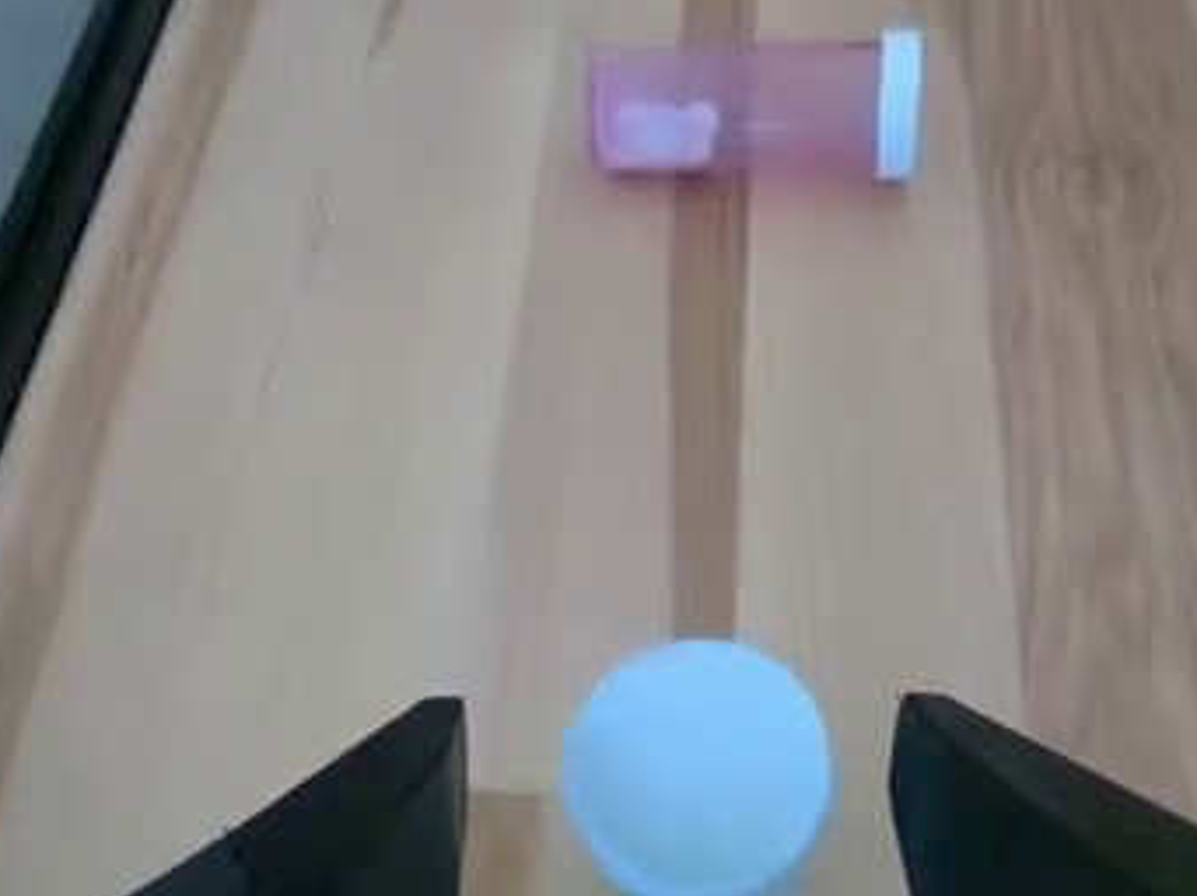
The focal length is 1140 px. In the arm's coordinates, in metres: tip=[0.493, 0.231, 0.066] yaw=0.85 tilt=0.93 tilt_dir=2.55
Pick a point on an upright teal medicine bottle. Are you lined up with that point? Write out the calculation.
Upright teal medicine bottle: pixel (694, 789)
Spot straight below the gripper: (694, 771)
Offset right in the image ≈ 0.000 m
Offset up in the image ≈ -0.001 m
Image right, in the arm's axes = (cos(yaw), sin(yaw)) = (cos(0.85), sin(0.85)) = (0.660, 0.751)
Image up, in the arm's axes = (-sin(yaw), cos(yaw)) = (-0.751, 0.660)
Move = offset right × image right + offset up × image up = 0.000 × (0.660, 0.751) + (-0.001) × (-0.751, 0.660) = (0.001, -0.001) m
New position = tip + move = (0.493, 0.231) + (0.001, -0.001) = (0.494, 0.230) m
Length of the move = √(0.001² + (-0.001)²) = 0.001 m
Lined up (within 0.02 m)? 0.001 < 0.02, so yes
